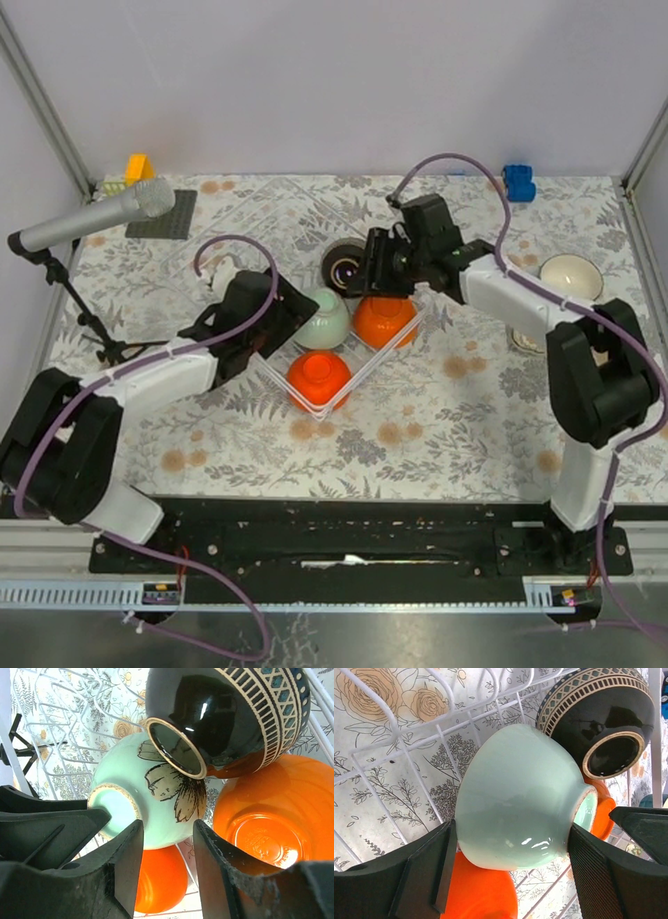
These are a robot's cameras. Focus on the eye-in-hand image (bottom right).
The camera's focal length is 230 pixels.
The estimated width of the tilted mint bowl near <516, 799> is 9.9 cm.
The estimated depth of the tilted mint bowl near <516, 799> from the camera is 13.1 cm.
